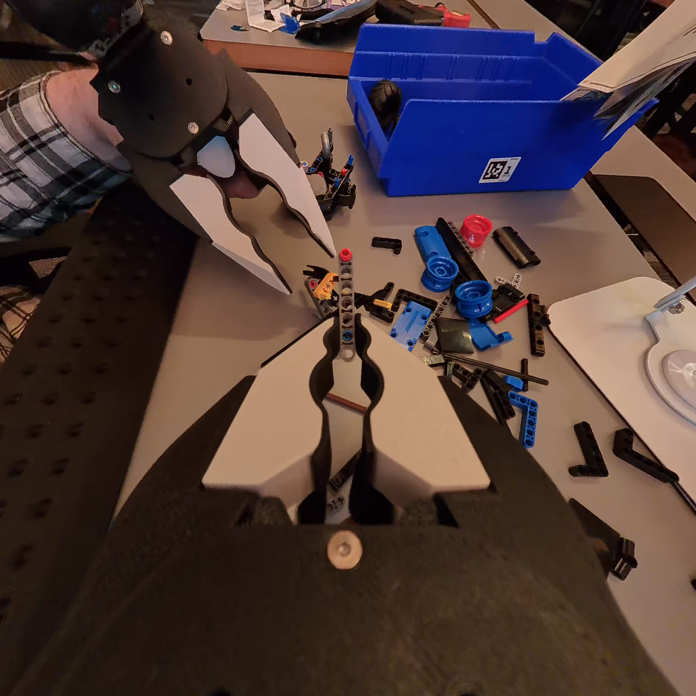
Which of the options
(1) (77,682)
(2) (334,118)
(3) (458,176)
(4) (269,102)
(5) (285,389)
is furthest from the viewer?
(2) (334,118)

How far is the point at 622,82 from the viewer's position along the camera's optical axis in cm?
24.0

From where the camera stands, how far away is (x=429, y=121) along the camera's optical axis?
0.939 feet

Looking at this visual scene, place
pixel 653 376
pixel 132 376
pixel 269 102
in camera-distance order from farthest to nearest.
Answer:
pixel 653 376 > pixel 132 376 > pixel 269 102

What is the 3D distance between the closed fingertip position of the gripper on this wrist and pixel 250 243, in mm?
108

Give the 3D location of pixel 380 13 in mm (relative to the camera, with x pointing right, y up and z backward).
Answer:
(56, 582, -509)

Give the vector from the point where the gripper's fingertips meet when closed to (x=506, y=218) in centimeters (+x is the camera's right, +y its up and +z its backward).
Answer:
(19.4, 14.5, -20.6)

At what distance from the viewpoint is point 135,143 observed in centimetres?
17.6

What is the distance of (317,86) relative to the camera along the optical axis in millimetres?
502

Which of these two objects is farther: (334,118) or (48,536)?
(334,118)

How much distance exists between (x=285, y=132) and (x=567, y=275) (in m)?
0.312

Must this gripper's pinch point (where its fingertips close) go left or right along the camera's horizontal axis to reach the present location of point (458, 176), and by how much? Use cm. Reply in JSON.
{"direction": "right", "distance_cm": 13.3}

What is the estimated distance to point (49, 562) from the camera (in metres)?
0.152

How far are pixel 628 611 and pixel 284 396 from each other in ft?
0.824

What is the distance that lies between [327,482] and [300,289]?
172 millimetres

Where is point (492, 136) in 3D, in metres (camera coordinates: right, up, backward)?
(0.154, 0.225, -0.311)

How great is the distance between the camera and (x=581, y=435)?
22.2 centimetres

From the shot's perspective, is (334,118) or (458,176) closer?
(458,176)

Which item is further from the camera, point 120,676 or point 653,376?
point 653,376

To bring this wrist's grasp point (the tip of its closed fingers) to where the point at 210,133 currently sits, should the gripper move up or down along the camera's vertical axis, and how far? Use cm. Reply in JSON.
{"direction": "up", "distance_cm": 12.3}

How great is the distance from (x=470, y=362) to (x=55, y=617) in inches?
11.60

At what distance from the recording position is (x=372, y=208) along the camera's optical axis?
349 millimetres

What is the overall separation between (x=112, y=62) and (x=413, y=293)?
25.0cm

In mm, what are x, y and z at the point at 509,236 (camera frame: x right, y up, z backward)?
(179, 124, -323)

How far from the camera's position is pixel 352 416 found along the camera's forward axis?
8.78 inches

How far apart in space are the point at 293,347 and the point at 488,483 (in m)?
0.074

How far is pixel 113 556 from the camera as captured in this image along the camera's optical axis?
5.2 cm
